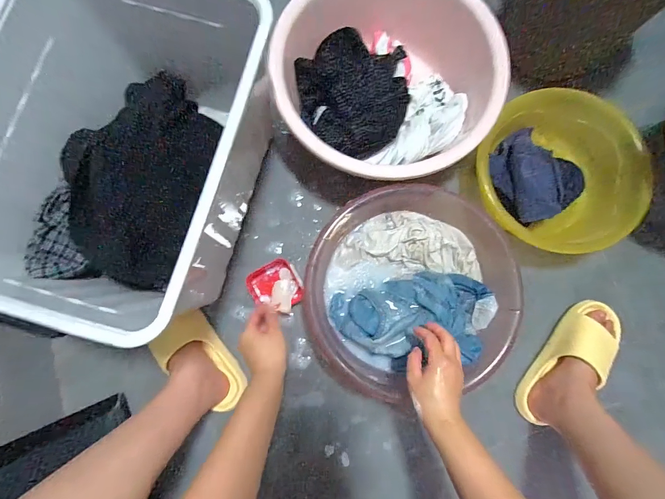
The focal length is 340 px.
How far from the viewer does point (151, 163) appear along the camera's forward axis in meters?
0.568

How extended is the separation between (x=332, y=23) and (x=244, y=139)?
0.470 m

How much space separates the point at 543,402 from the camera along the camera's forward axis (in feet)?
1.912

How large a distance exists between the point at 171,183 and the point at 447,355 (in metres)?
0.527

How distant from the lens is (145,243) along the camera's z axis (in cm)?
58.1

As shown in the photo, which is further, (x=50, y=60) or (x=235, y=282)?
(x=235, y=282)

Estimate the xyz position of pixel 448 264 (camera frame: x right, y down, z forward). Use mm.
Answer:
(206, 27, 599)

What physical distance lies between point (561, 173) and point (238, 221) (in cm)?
61.8

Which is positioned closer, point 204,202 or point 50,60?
point 204,202

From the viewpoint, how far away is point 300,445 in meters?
0.611

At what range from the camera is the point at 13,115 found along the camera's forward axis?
447 millimetres

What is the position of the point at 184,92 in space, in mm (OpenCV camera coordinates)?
(-258, -272, 584)

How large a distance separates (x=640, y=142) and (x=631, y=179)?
2.61 inches

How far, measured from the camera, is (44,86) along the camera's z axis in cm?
47.6

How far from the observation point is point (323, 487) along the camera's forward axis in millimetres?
597

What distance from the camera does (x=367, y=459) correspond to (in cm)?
61.6

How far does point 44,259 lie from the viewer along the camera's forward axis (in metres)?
0.480

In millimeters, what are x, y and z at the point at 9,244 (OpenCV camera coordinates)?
(-451, -8, 470)

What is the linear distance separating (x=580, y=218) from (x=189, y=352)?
749 millimetres

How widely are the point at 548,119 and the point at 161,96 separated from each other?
28.94 inches

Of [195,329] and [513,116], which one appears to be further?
[513,116]

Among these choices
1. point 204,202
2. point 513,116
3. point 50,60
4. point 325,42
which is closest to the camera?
point 204,202

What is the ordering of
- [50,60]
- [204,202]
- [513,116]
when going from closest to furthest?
[204,202], [50,60], [513,116]
